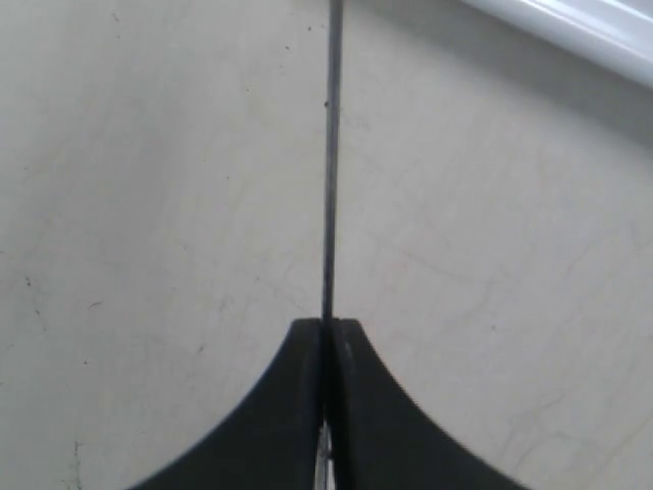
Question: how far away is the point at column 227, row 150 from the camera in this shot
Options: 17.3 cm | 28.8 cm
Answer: 17.3 cm

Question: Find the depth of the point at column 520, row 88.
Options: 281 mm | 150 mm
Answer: 150 mm

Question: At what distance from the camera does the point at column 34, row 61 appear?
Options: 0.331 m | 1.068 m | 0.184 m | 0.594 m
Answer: 0.184 m

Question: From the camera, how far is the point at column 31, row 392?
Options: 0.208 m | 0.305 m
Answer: 0.208 m

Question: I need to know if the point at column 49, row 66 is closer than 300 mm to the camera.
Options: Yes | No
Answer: Yes

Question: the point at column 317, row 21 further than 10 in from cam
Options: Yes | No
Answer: No

